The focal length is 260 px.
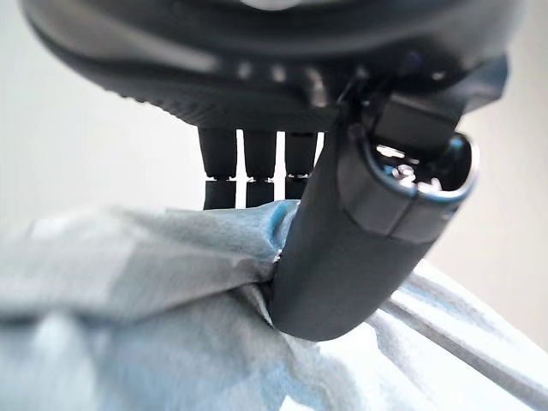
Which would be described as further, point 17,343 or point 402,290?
point 402,290

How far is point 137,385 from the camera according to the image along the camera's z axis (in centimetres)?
9.8

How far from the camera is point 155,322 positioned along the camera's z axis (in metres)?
0.11

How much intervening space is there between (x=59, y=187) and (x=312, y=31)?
1.962 feet

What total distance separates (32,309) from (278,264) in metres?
0.11

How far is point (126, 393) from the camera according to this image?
3.79 inches

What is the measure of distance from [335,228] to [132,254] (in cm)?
10.8

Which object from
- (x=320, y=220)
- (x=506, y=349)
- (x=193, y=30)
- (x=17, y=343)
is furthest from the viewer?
(x=506, y=349)

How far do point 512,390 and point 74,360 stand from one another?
19.7 centimetres

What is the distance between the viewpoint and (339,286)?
77 millimetres

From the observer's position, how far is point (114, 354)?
0.340ft

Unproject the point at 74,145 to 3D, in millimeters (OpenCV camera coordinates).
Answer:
(-393, -129, 482)

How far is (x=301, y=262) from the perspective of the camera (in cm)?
7.8

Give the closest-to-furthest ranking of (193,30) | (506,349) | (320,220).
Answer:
1. (193,30)
2. (320,220)
3. (506,349)

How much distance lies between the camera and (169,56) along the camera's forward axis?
47mm

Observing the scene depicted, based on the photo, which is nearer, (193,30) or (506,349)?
(193,30)

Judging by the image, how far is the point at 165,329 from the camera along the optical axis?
10.9 cm

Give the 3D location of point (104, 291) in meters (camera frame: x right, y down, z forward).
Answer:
(-0.079, 0.033, 0.113)

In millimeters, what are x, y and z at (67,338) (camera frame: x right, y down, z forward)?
(-88, 49, 104)

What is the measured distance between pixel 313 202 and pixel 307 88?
0.088 ft

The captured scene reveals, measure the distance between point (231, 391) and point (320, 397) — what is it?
38mm

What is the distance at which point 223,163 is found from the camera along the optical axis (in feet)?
0.41

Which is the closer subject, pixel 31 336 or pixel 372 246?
pixel 372 246
